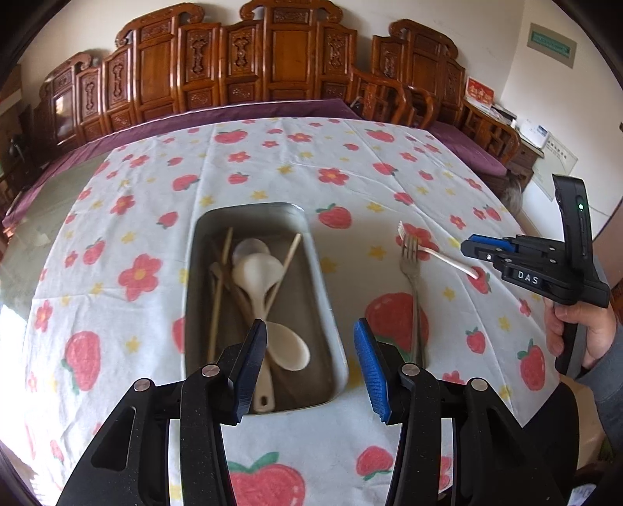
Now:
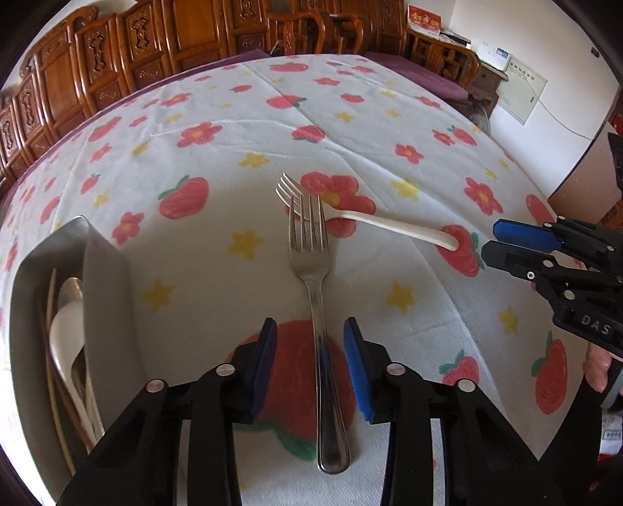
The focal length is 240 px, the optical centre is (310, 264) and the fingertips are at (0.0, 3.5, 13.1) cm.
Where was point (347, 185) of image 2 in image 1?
[425, 234]
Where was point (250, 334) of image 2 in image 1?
[381, 295]
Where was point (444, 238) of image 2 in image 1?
[471, 271]
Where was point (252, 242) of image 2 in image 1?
[381, 252]
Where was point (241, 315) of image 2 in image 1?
[377, 285]
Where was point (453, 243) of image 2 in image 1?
[476, 275]
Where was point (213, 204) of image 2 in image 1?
[355, 226]
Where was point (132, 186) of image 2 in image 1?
[289, 196]
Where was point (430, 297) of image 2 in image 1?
[462, 297]
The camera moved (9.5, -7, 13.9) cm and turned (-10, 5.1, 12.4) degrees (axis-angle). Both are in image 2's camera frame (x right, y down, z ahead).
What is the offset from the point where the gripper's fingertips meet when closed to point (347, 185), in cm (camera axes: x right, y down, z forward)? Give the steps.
Match in image 1: (425, 234)
Lens distortion: too large to triangulate
Estimated depth ≈ 19.6 cm
Right of the camera ≈ 3.1 cm
Down from the camera ≈ -6.8 cm
From the fingertips = (right, down, depth) - fingertips = (3.1, -6.8, 19.6) - (0.0, 3.5, 13.1) = (3.1, -10.3, 6.5) cm
Between the fingers? no
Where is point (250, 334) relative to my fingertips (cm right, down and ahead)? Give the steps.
Match in image 1: (381, 295)
Lens distortion: too large to triangulate
Estimated depth ≈ 13.6 cm
Right of the camera ≈ -3.6 cm
Down from the camera ≈ 4.1 cm
From the fingertips = (right, down, depth) - fingertips = (-3.6, 4.1, 13.6) - (0.0, 3.5, 13.1) = (-3.6, 0.6, 0.5) cm
Between the fingers? maybe
